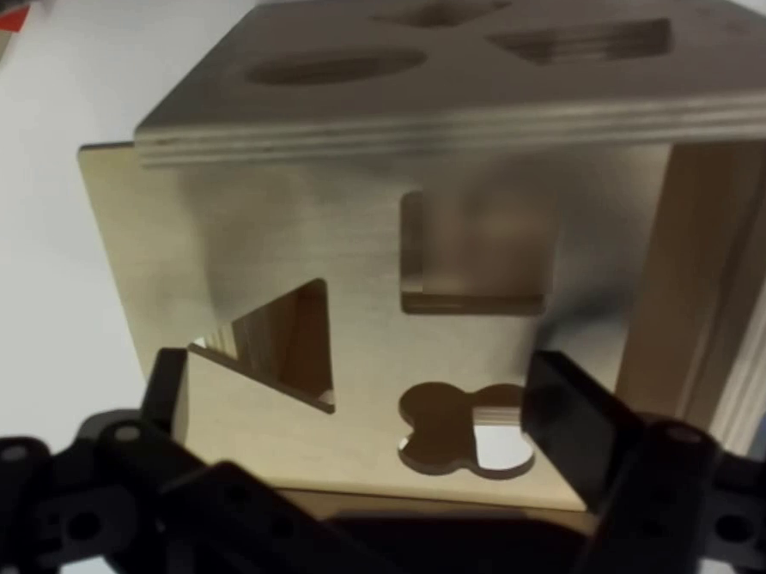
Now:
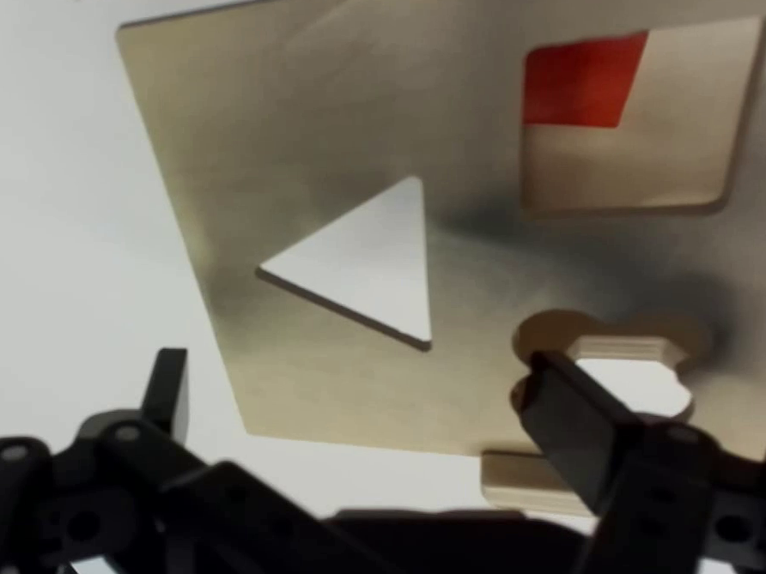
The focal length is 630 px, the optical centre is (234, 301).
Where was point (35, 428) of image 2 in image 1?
out of view
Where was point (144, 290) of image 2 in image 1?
[0, 336]
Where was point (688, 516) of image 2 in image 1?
on the gripper
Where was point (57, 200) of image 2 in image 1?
out of view
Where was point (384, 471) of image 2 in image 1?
hidden
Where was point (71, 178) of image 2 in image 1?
out of view
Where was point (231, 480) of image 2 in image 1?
on the gripper
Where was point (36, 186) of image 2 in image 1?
out of view
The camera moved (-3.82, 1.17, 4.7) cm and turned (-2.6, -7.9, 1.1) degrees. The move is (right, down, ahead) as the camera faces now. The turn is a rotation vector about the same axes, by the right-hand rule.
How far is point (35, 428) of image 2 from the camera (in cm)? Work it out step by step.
In image 1: out of view, so can't triangulate
Depth by eye ≈ 49.2 cm
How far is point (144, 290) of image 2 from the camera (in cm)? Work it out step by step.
In image 1: (0, 336)
Lens distortion: small
Corrected for the turn = (0, 336) rotated by (2.6, 7.9, -1.1) degrees = (95, 310)
Disparity in x = 95 - 144 = -49 px
Pixels from centre = 95 - 234 = -139 px
Depth = (focal length × move right - pixels from centre × move ahead) / disparity = (630 × (-3.82) - (-139) × 4.7) / (-49) = (-2406.6 - (-653.3)) / (-49) = -1753.3 / (-49) = 35.8 cm
